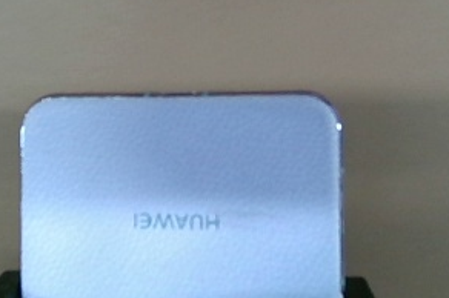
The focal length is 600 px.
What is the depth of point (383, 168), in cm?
24.0
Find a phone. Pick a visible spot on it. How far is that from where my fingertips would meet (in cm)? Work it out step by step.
Where the fingertips would meet: pixel (190, 297), depth ≈ 16.4 cm
Phone: pixel (183, 215), depth ≈ 13.7 cm
Ahead = object depth − fingertip depth = 13.7 − 16.4 = -2.7 cm
Right of the fingertips ≈ 0.0 cm
Down from the fingertips ≈ -2.9 cm
Straight-line distance = √(ahead² + right² + down²) = √((-2.7)² + 0.0² + (-2.9)²) = 4.0 cm
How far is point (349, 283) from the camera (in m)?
0.142
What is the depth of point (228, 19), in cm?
22.6
